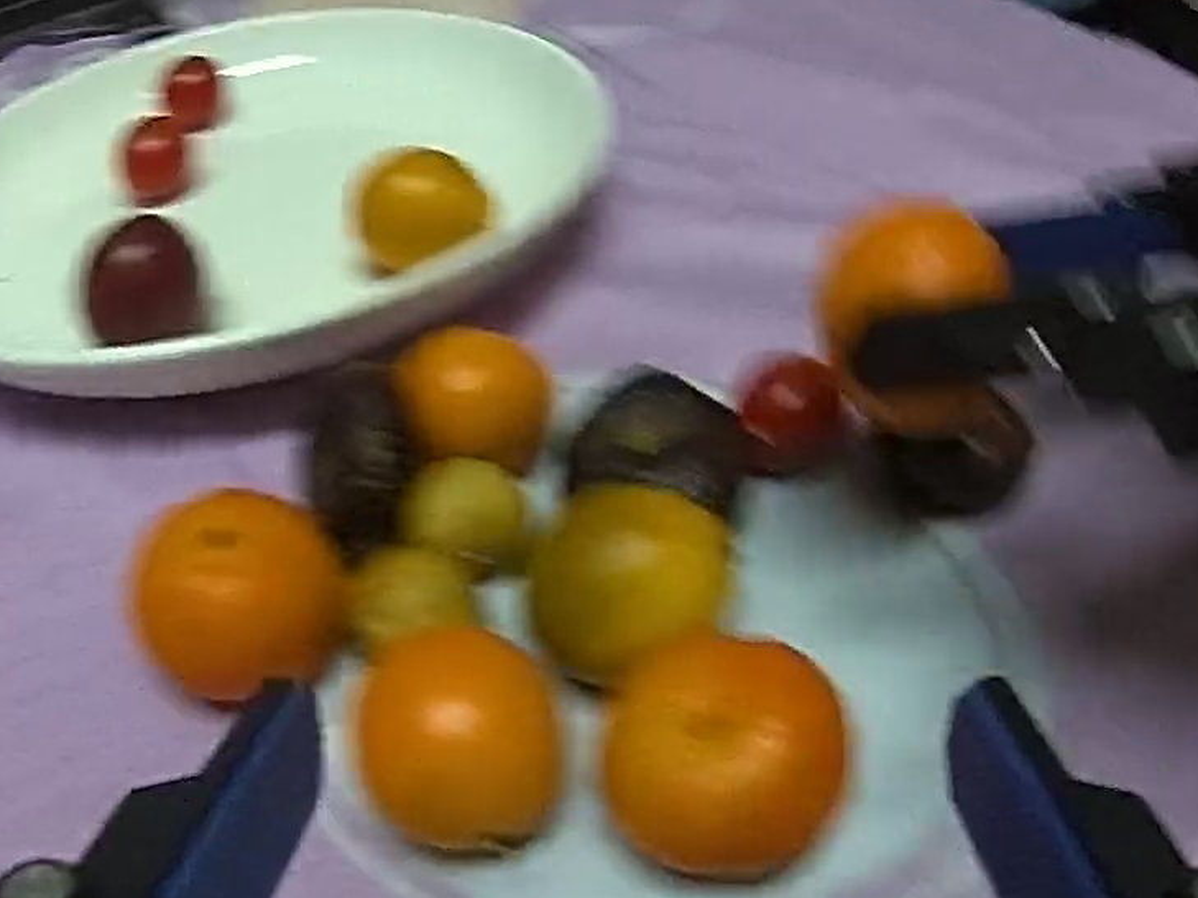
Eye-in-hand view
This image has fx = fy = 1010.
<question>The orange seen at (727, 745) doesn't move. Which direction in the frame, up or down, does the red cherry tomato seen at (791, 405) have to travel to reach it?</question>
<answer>down</answer>
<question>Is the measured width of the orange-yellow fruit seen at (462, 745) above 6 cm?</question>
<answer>Nope</answer>
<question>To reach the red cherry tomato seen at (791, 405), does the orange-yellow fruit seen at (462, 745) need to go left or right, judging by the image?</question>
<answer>right</answer>
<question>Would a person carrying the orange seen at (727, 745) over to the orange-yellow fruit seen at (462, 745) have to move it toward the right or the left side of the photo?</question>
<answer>left</answer>
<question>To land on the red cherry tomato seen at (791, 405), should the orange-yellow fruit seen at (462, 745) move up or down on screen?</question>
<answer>up</answer>
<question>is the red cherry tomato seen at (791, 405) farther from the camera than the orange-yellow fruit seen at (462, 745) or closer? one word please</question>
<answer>farther</answer>
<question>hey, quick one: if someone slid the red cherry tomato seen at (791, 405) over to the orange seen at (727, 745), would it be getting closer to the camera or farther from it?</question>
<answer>closer</answer>
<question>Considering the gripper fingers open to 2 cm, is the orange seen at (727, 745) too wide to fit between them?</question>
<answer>Yep</answer>
